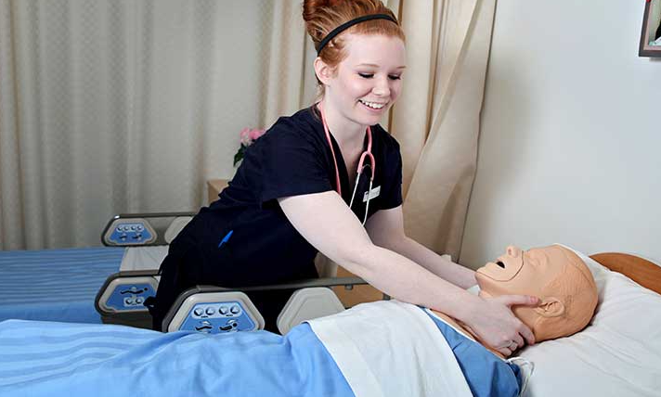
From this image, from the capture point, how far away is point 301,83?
317cm

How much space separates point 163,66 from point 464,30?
5.34 feet

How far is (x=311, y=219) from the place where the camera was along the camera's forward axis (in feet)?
4.37

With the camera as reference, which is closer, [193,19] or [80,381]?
[80,381]

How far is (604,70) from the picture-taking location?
65.6 inches

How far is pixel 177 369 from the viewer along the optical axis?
1112 millimetres

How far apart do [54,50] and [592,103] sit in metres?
2.35

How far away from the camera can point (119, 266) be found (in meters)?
2.46

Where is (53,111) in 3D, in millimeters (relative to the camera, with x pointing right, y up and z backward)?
(-1287, 404, -2996)

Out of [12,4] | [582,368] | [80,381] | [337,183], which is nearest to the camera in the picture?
[80,381]

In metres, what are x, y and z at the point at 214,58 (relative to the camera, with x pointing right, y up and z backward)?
(-0.56, 0.68, -3.14)

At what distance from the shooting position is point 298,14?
3.10 metres

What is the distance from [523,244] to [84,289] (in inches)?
57.1

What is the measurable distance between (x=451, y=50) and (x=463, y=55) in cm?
6

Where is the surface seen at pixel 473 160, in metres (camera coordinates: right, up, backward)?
(0.48, 0.13, -2.16)

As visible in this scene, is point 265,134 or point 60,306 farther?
point 60,306

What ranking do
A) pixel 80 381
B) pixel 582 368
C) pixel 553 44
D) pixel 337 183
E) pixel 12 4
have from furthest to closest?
pixel 12 4, pixel 553 44, pixel 337 183, pixel 582 368, pixel 80 381

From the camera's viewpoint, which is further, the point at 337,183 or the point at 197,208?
the point at 197,208

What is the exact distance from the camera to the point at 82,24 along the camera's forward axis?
295 cm

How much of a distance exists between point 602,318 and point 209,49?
2.31 m

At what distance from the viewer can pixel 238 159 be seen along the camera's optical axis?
2947mm

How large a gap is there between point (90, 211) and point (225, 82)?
905mm

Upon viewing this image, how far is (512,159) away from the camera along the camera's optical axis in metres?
2.01
